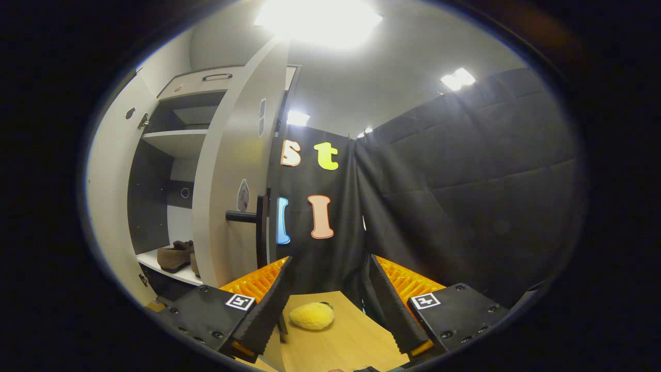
Query: Is the surface at x=420, y=172 nearer than 1.3 m to the camera or not? True or false?
Result: true
Query: What's the camera's distance to the surface at x=342, y=215?
Result: 1.166 m
Query: Is it the case that the surface at x=388, y=165 lies farther from the camera than the surface at x=410, y=215? True or false?
Result: true
Query: What's the camera's distance to the surface at x=235, y=291?
Result: 0.074 m
Query: In three-dimensional space, how far apart are the surface at x=235, y=291 and the surface at x=378, y=154?
Result: 1.169 m
Query: Distance from camera to the surface at x=378, y=154: does it exceed 1.6 m? True or false?
Result: false
Query: Could you tell me how far apart the surface at x=410, y=215 and the surface at x=420, y=172 really are?
Result: 0.271 m
